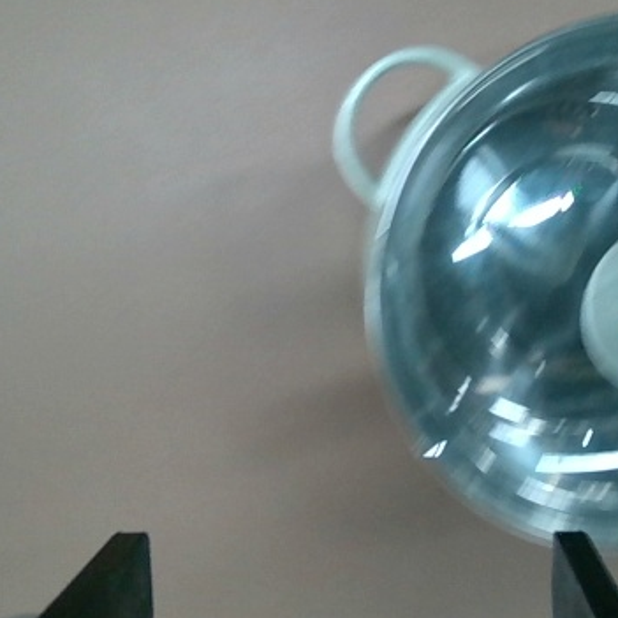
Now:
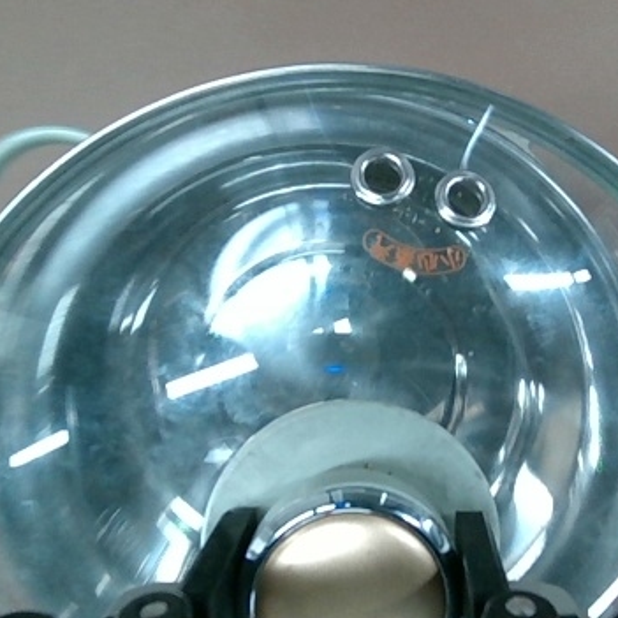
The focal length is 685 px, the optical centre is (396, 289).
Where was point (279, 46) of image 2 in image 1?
out of view
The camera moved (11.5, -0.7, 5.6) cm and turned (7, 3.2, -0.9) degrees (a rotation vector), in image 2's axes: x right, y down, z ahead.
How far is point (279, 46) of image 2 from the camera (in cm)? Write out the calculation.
Same point in image 1: out of view, so can't triangulate
Depth ≈ 37.0 cm
